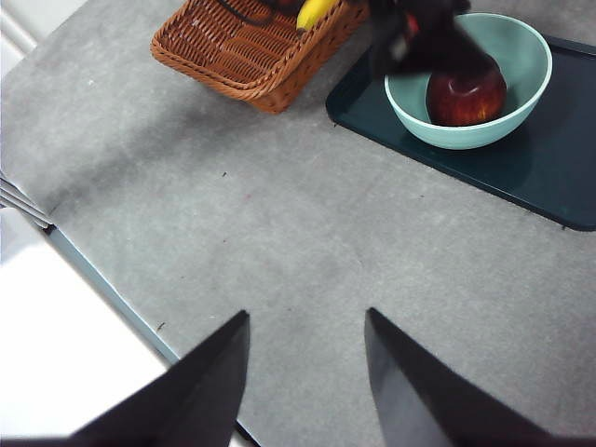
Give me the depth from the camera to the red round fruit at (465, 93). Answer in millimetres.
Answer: Approx. 313 mm.
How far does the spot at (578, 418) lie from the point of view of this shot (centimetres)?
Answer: Approx. 24.9 cm.
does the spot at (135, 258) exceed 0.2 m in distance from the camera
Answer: Yes.
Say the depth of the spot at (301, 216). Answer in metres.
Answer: Approx. 0.373 m.
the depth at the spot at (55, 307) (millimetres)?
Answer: Approx. 411 mm.
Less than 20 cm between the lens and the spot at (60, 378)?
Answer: No.
